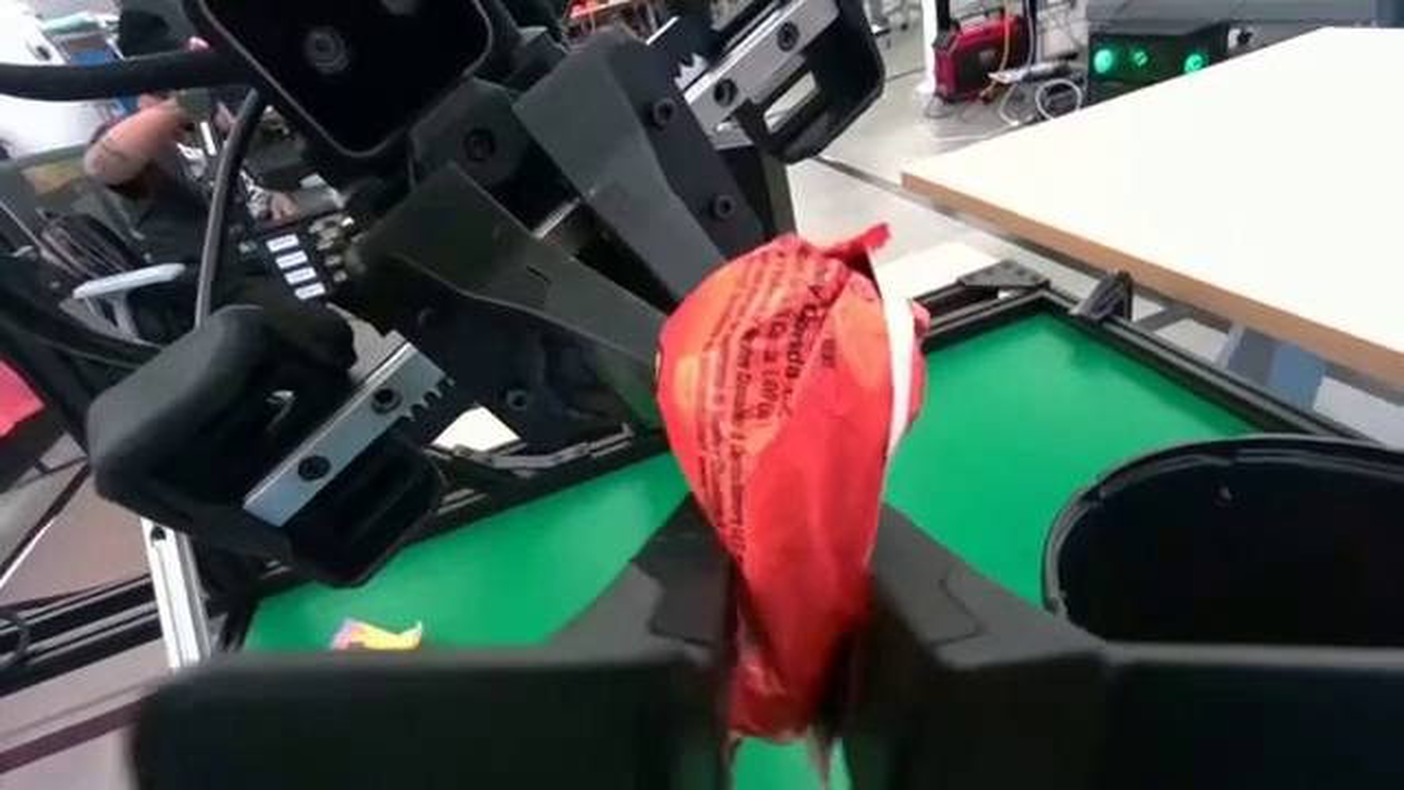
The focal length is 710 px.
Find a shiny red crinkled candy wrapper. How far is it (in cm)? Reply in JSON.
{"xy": [782, 363], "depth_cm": 7.7}
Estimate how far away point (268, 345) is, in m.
0.138
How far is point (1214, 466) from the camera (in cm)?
29.0
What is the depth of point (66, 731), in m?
0.488
